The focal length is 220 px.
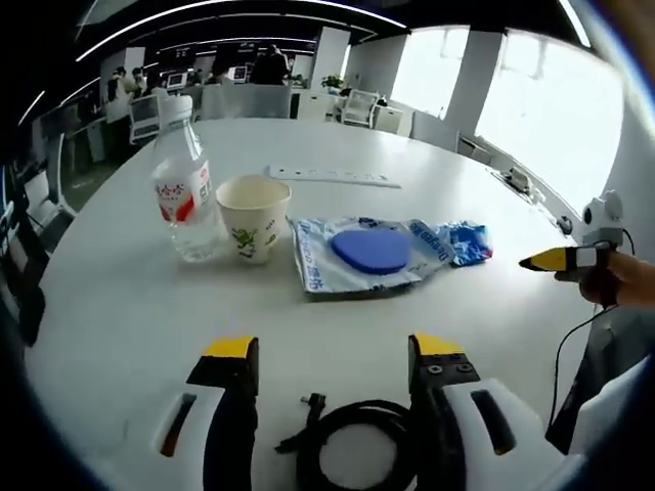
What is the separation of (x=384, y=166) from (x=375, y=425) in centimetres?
55.5

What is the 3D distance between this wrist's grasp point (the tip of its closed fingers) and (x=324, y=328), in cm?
7.2

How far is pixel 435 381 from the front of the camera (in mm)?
65

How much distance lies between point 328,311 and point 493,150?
8.916ft

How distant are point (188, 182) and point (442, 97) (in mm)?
3618

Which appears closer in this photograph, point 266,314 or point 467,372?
point 467,372

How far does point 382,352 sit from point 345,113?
3.30 meters

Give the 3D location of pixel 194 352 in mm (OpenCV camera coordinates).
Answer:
(-120, 95, 141)

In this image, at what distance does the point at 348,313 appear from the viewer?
20.7 centimetres

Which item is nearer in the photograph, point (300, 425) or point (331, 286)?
point (300, 425)

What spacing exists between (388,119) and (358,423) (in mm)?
3547

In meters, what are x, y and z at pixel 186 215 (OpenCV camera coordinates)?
(-0.133, -0.025, 0.162)

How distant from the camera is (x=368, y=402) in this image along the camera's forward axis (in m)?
0.12

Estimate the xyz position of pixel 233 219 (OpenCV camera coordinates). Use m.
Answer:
(-0.088, -0.021, 0.177)

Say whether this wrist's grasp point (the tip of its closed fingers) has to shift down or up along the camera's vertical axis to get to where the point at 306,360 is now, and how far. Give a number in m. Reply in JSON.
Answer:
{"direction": "down", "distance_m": 0.049}

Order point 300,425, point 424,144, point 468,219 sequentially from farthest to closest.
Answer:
point 424,144
point 468,219
point 300,425

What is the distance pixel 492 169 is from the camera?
118.9 centimetres

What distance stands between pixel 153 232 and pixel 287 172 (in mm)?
273

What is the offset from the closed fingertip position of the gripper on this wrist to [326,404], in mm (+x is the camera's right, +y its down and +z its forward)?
(-3, 78, 13)

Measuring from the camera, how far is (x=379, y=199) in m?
0.40

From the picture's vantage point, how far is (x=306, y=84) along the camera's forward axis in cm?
450.3

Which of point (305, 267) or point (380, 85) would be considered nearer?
point (305, 267)

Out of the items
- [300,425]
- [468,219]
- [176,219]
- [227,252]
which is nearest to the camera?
[300,425]

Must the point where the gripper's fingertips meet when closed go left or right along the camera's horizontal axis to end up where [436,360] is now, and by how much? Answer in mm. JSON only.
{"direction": "right", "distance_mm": 48}

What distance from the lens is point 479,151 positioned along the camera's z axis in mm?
1745

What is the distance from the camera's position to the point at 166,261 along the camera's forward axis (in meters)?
0.20

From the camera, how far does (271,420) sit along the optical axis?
118 mm
